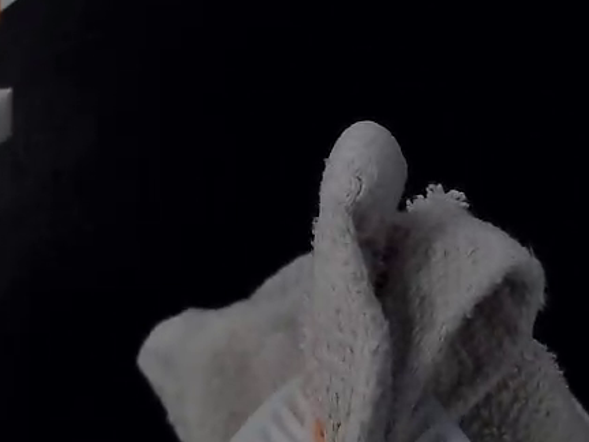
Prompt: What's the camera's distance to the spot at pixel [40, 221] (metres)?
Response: It's 0.309 m away.

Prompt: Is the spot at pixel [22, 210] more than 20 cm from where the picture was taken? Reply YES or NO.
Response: YES

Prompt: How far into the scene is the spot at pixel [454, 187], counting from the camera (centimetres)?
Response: Looks like 26.3 cm.

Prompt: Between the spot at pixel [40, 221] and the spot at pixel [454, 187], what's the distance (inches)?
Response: That's roughly 6.8 in.

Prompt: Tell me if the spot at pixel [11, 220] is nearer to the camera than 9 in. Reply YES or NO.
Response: NO

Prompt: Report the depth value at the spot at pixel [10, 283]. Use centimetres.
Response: 29.5 cm from the camera.

